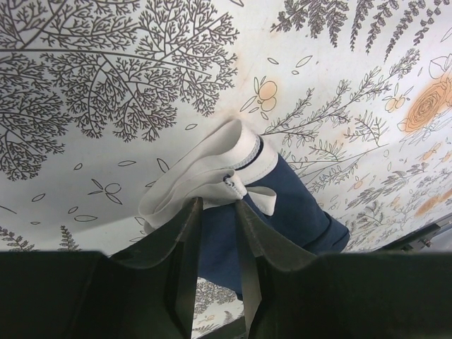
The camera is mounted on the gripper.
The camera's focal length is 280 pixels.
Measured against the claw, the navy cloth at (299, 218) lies right.
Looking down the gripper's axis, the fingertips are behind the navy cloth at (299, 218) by 0.7 inches.
